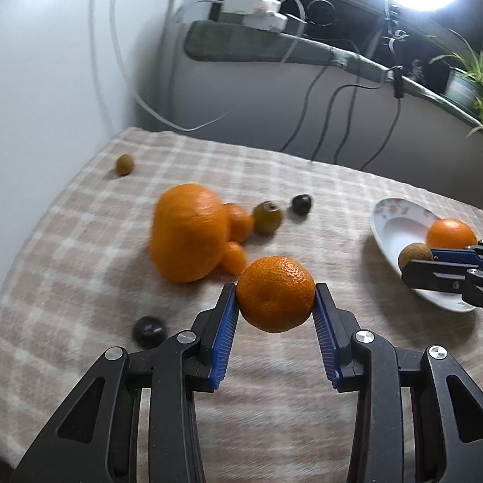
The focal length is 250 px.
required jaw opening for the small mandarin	35 mm.
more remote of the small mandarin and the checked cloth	The checked cloth.
